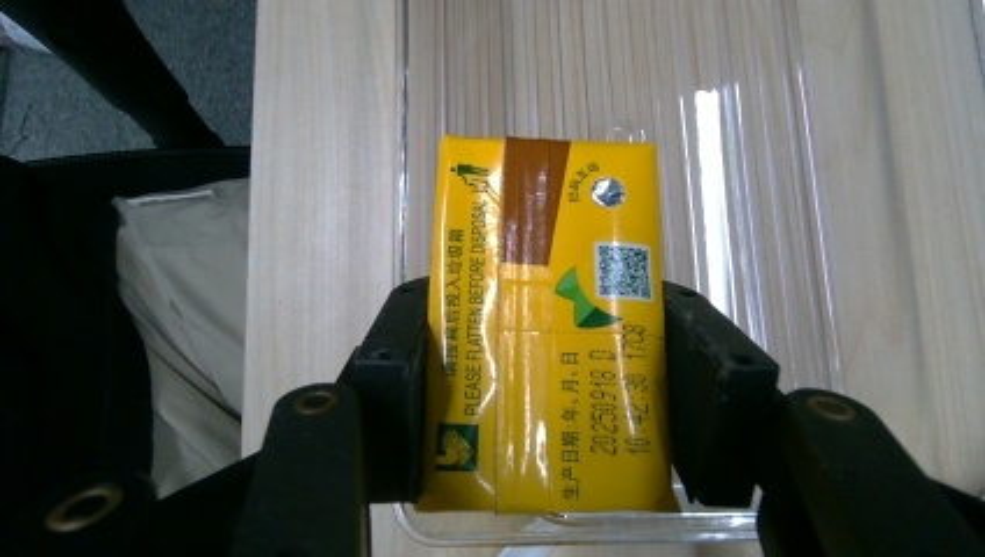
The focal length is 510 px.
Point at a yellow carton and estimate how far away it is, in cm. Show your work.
Location: (544, 377)
Endpoints: (548, 510), (557, 141)
Apparent span = √((557 − 548)² + (510 − 141)²) = 369 px
Actual span ≈ 5.5 cm
Distance = focal length × actual span ÷ apparent span = 510 × 5.5 ÷ 369 = 7.6 cm
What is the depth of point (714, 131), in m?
0.211
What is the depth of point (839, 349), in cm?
19.5
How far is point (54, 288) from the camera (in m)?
0.267
